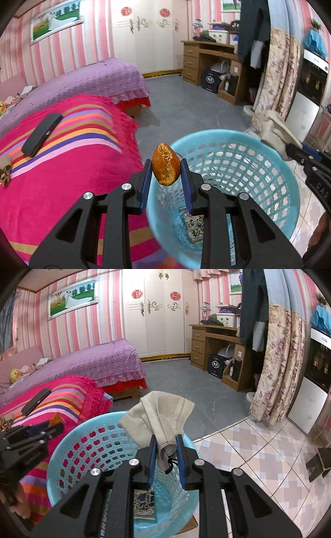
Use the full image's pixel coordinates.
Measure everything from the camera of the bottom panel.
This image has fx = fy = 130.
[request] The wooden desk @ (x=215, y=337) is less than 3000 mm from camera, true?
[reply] yes
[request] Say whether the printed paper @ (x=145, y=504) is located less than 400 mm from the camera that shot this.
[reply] yes
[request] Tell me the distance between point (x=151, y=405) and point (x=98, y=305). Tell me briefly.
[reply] I get 3173 mm.
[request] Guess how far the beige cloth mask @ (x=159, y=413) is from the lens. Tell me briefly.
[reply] Approximately 138 mm.
